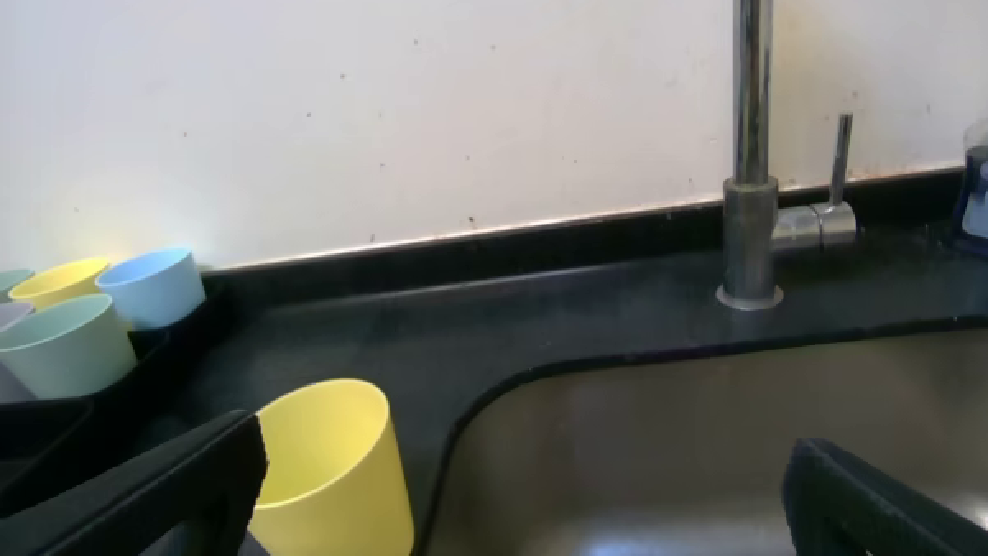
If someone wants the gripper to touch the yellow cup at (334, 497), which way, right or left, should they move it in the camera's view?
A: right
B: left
B: left
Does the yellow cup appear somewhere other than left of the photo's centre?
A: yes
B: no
B: no
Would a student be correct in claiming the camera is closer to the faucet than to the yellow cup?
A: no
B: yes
A: no
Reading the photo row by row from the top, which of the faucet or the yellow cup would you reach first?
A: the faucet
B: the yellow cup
A: the faucet
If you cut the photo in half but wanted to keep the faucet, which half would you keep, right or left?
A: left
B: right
B: right
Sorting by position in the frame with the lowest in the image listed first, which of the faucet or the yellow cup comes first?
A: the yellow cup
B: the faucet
A: the yellow cup
